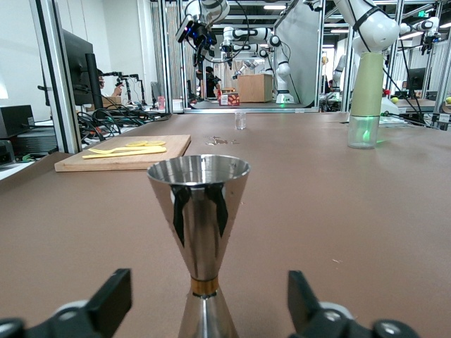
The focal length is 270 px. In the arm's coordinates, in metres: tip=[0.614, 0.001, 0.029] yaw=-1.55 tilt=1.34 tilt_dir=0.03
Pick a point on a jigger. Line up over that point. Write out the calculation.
Jigger: pixel (199, 212)
Going straight down, the gripper lands at: (214, 327)
Offset right in the image ≈ -0.001 m
Offset up in the image ≈ -0.020 m (measured parallel to the ground, though from here the point appears above the landing spot)
Image right, in the arm's axes = (cos(yaw), sin(yaw)) = (cos(-1.55), sin(-1.55)) = (0.021, -1.000)
Image up, in the arm's axes = (-sin(yaw), cos(yaw)) = (1.000, 0.021)
Move = offset right · image right + offset up · image up = -0.001 · (0.021, -1.000) + (-0.020) · (1.000, 0.021) = (-0.020, 0.001) m
Goal = tip + move = (0.614, 0.001) + (-0.020, 0.001) = (0.594, 0.002) m
Distance to move = √((-0.020)² + 0.001²) = 0.02002 m
Lined up already (within 0.02 m)? 0.02002 ≥ 0.02, so no
